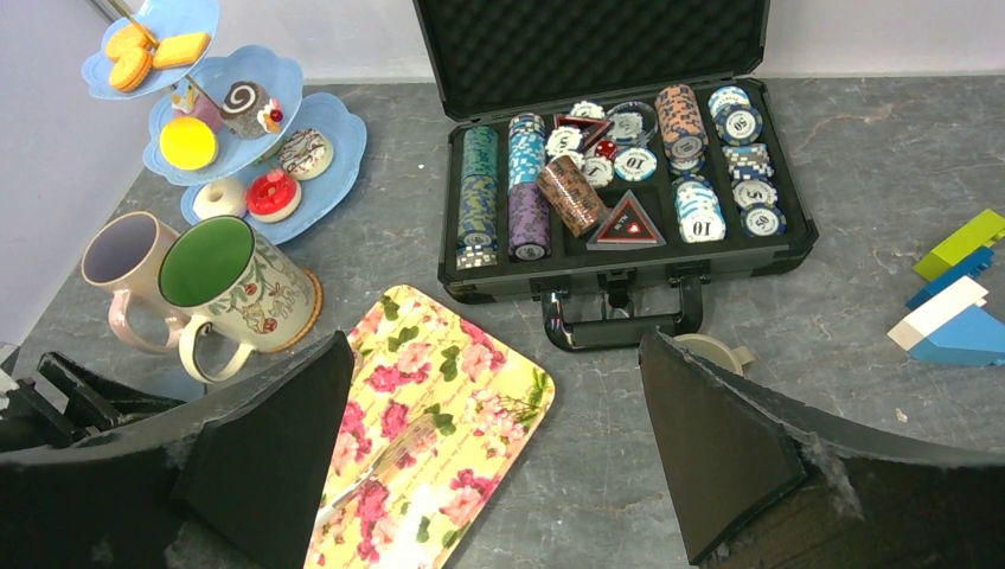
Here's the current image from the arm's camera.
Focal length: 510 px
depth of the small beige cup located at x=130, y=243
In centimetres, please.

51.7 centimetres

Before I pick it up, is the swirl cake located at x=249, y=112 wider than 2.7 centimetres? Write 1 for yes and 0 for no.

1

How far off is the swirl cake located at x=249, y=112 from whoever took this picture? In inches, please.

21.6 inches

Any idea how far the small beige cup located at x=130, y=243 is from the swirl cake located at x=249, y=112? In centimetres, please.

18.2 centimetres

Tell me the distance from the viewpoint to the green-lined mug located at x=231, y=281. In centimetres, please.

48.6 centimetres

